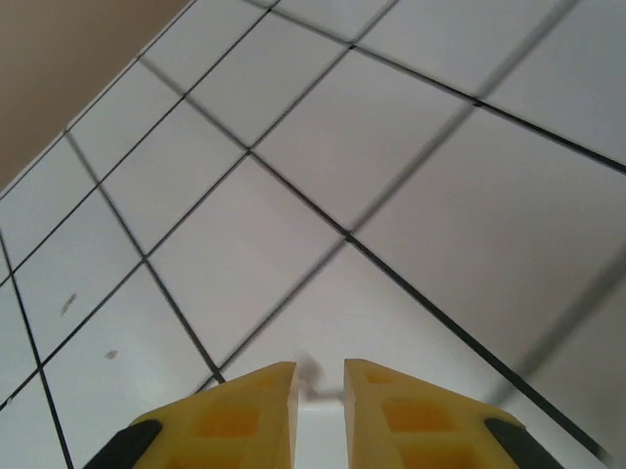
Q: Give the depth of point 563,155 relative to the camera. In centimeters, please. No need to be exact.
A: 18 cm.
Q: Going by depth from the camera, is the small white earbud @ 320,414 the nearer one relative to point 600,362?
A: No.
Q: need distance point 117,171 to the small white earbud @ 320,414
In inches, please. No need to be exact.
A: 10 in.
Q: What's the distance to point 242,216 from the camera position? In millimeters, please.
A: 239 mm.
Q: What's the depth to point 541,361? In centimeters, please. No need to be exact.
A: 15 cm.
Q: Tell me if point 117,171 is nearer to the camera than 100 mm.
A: No.
